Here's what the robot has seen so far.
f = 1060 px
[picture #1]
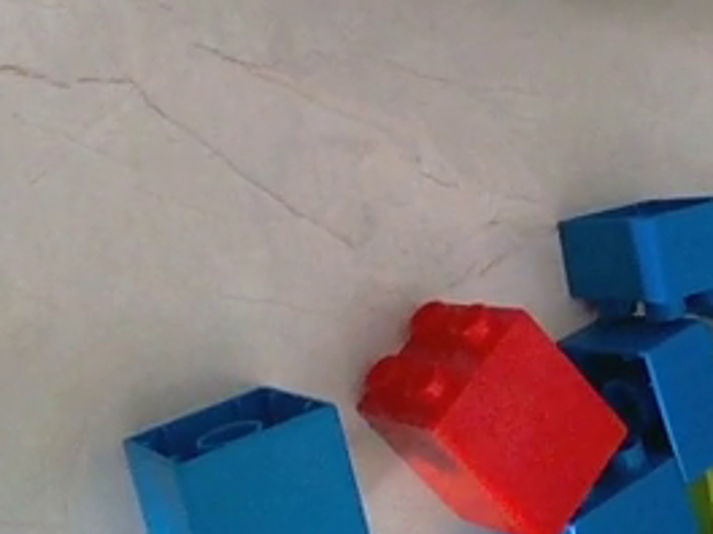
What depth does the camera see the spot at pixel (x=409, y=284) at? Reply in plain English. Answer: Roughly 24.0 cm from the viewpoint.
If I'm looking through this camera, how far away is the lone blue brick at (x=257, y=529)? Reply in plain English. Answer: Close to 18.8 cm.
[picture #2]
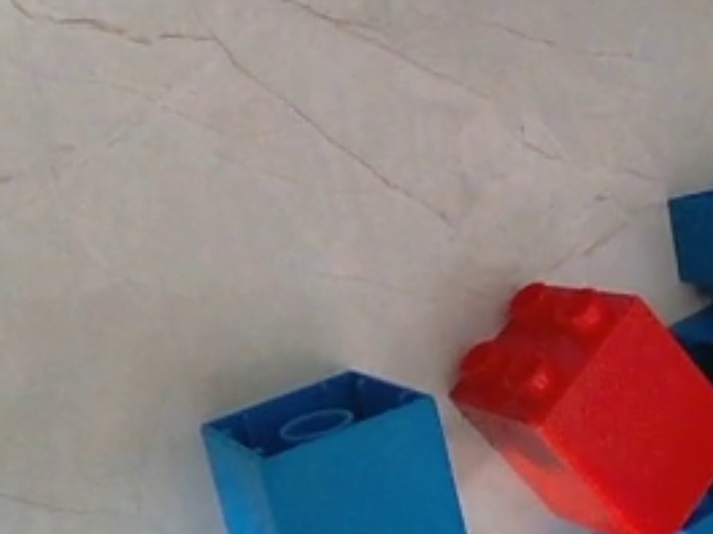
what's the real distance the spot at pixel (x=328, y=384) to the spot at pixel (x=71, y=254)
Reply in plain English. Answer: Roughly 5.3 cm.
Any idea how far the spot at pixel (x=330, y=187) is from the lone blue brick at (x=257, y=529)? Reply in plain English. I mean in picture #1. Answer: 7.6 cm
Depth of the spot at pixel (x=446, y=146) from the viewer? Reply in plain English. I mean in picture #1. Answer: I'd estimate 24.4 cm.
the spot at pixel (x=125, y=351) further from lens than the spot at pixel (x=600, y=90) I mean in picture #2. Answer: No
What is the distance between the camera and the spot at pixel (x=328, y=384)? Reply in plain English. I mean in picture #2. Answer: Roughly 20.1 cm.
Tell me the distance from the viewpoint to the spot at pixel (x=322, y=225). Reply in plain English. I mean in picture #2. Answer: Roughly 20.2 cm from the viewpoint.
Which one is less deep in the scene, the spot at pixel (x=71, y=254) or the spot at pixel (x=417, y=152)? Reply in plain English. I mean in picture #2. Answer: The spot at pixel (x=71, y=254) is the nearer one.
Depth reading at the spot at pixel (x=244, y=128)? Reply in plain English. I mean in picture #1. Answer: It's roughly 22.0 cm from the lens.
